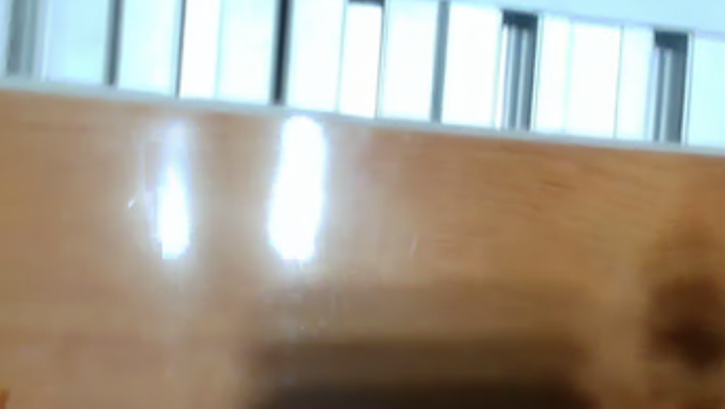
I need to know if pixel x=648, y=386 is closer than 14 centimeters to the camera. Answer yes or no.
no
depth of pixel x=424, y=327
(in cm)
26.7 centimeters.
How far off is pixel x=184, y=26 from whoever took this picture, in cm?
About 27.4 centimeters.
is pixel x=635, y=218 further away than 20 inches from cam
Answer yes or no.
no
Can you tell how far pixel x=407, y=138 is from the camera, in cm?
27.2 centimeters or so.
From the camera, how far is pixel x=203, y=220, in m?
Somewhere near 0.266 meters.
